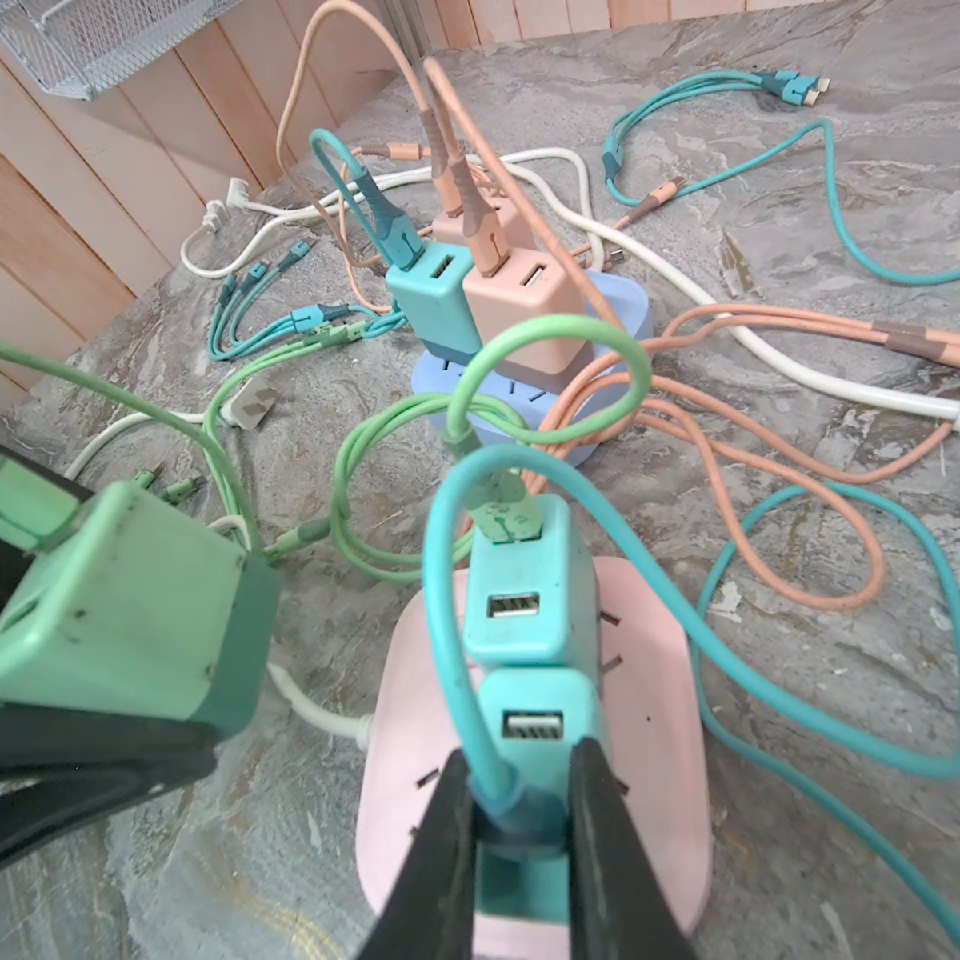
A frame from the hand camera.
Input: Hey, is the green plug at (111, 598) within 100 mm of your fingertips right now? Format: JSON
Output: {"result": true}
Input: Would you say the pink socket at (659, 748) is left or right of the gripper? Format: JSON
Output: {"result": "right"}
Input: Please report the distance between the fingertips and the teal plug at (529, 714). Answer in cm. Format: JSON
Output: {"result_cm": 1.6}
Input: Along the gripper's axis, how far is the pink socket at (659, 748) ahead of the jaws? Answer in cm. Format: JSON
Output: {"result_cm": 3.0}
